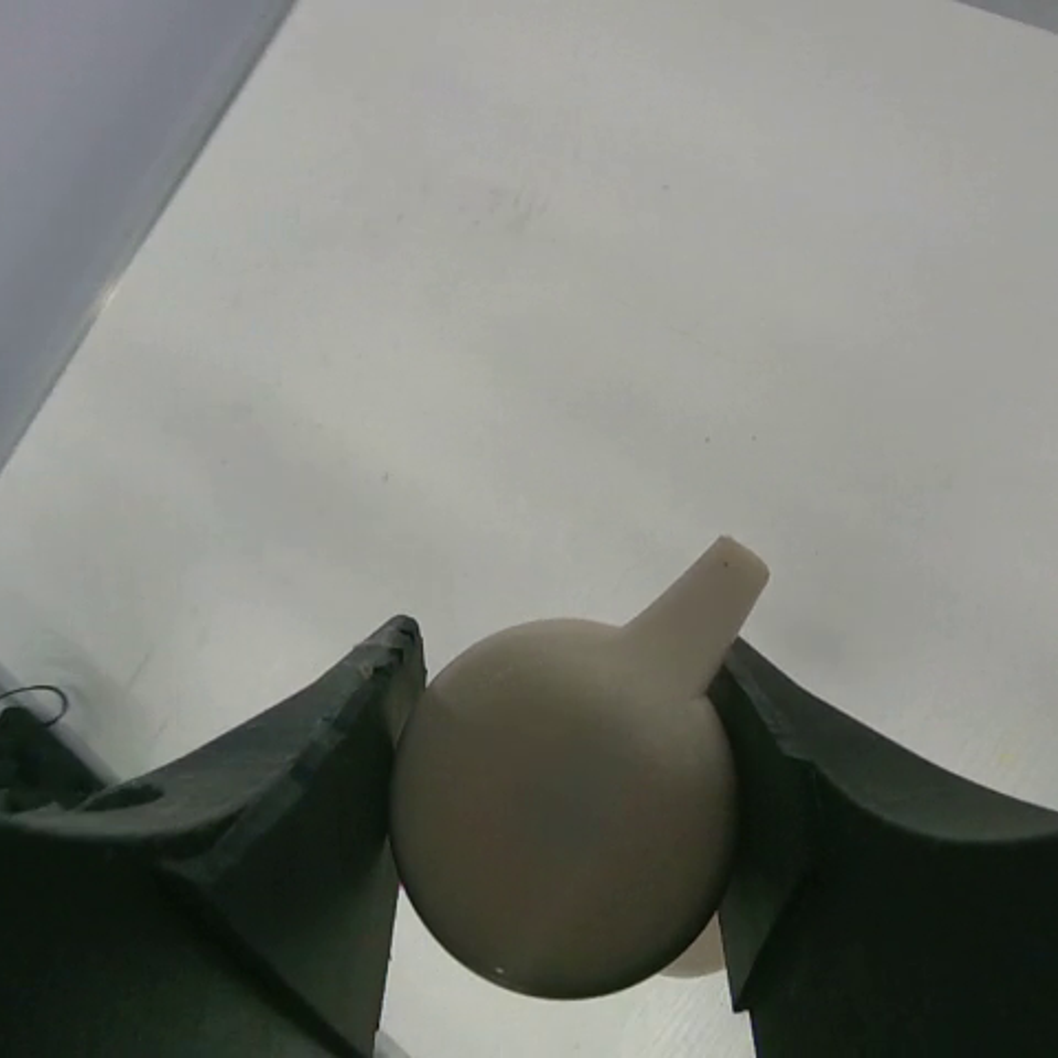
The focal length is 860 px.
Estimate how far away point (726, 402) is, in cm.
50.7
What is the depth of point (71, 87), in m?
0.625
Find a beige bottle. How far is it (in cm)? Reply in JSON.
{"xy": [565, 827], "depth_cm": 10.2}
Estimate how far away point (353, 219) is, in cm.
60.8
